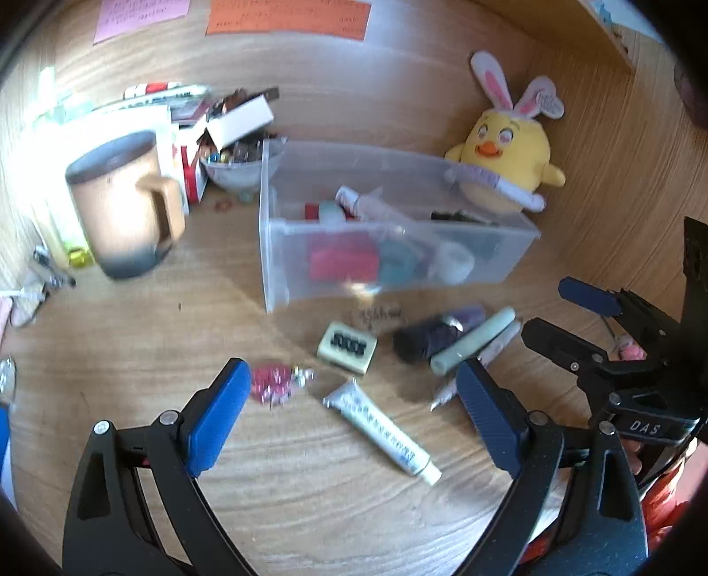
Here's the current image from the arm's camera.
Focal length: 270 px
How far does the spot at (492, 352) lie from the point of view of this shot?
=> about 192 mm
Now find how far the spot at (492, 352) is from the spot at (332, 147).
=> about 250 mm
Work out how far the spot at (190, 251) is from the spot at (166, 242).
=> about 42 mm
Camera distance of the spot at (556, 372)?
=> about 196 mm
